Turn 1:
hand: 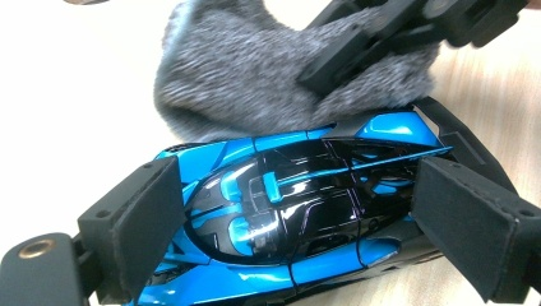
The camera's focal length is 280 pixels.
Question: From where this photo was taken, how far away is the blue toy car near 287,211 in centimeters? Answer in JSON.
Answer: {"value_cm": 9.5}

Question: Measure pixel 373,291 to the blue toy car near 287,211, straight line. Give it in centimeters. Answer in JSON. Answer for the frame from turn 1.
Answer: {"value_cm": 5.1}

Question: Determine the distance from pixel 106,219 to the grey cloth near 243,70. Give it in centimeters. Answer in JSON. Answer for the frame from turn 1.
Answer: {"value_cm": 8.7}

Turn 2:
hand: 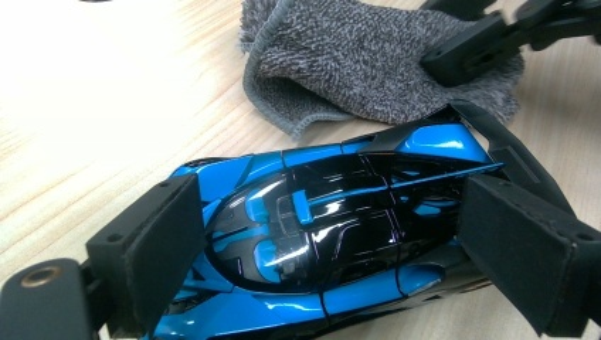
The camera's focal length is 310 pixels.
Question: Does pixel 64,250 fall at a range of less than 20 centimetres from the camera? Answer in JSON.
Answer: {"value": true}

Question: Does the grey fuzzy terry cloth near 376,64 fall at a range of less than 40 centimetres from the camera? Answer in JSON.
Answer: {"value": true}

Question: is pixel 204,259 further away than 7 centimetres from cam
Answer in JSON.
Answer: {"value": true}

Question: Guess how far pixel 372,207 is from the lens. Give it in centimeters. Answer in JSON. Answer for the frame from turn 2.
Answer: {"value_cm": 9.7}

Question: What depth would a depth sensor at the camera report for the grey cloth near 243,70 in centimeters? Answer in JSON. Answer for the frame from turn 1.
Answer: {"value_cm": 12.3}

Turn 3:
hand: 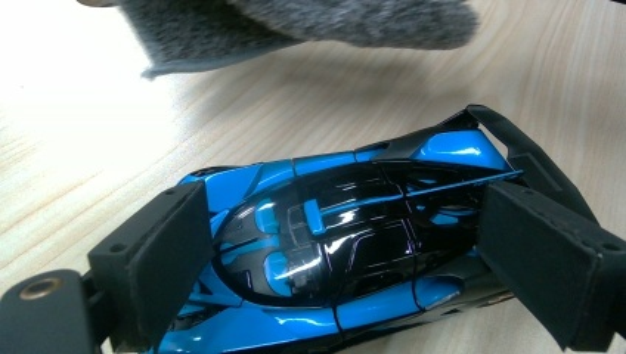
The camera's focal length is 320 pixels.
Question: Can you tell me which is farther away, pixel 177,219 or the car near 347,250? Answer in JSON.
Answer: {"value": "car near 347,250"}

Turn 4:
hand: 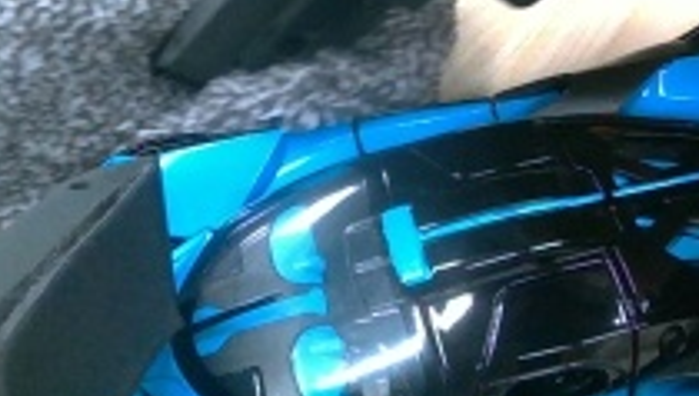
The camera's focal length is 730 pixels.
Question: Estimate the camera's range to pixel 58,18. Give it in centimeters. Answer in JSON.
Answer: {"value_cm": 11.2}

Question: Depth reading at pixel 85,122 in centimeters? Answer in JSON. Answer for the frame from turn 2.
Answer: {"value_cm": 15.4}

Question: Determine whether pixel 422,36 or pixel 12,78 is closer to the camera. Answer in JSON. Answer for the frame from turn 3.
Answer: {"value": "pixel 422,36"}

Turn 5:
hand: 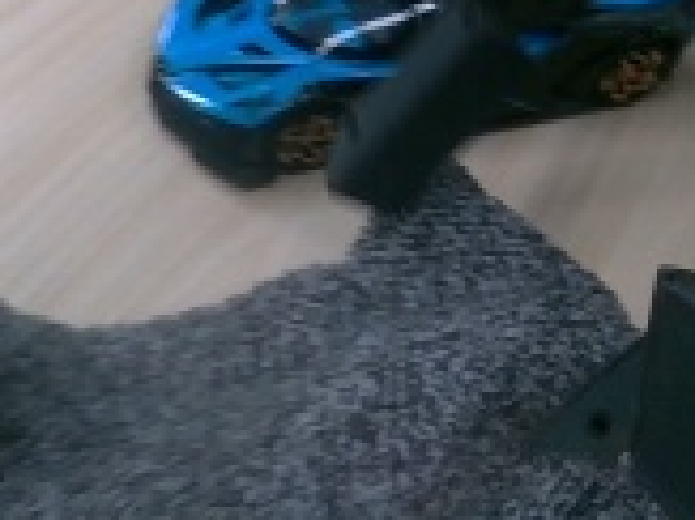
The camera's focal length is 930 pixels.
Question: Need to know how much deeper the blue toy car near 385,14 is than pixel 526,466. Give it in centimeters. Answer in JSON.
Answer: {"value_cm": 5.6}

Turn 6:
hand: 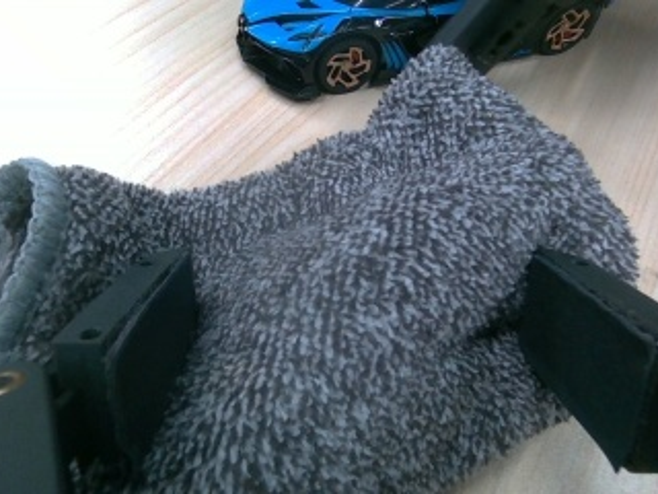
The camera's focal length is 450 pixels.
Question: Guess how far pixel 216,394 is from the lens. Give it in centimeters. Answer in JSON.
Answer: {"value_cm": 7.3}

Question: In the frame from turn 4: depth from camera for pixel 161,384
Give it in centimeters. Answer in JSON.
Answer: {"value_cm": 9.5}

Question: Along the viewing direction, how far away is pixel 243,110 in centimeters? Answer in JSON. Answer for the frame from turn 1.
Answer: {"value_cm": 12.8}

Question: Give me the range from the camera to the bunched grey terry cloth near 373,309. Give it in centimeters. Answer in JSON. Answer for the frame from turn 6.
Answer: {"value_cm": 7.5}

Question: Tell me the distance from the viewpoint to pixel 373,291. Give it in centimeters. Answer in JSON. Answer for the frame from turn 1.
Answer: {"value_cm": 10.9}

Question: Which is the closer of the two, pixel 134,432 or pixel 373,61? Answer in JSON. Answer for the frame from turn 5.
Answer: {"value": "pixel 134,432"}

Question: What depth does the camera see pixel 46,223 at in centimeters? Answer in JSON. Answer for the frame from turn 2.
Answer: {"value_cm": 12.3}

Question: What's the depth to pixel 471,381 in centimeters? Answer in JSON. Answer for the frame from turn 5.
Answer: {"value_cm": 18.3}

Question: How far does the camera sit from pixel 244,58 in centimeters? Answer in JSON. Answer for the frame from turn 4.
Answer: {"value_cm": 11.9}

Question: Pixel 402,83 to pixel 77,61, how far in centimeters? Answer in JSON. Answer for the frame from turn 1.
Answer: {"value_cm": 19.5}

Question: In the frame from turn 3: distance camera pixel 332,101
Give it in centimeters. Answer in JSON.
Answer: {"value_cm": 17.6}

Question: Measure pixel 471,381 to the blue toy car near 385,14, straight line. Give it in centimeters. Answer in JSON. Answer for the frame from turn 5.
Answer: {"value_cm": 10.2}

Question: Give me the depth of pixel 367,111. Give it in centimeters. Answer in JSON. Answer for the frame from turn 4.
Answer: {"value_cm": 12.3}

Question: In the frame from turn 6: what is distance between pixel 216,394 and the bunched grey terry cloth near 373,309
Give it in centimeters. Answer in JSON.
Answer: {"value_cm": 2.9}

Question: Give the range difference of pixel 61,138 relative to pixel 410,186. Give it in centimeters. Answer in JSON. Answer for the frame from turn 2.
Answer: {"value_cm": 4.6}

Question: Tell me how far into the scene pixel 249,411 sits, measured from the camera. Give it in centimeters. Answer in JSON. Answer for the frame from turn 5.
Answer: {"value_cm": 18.1}

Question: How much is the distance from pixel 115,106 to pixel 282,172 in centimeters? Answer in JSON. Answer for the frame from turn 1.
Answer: {"value_cm": 11.4}

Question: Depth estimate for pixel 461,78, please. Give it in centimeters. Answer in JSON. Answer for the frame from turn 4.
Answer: {"value_cm": 15.7}

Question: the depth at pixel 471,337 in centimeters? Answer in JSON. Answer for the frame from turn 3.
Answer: {"value_cm": 10.9}

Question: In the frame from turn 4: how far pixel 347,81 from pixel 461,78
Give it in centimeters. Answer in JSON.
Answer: {"value_cm": 4.5}

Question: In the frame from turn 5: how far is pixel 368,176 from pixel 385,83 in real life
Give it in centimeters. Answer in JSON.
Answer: {"value_cm": 1.7}

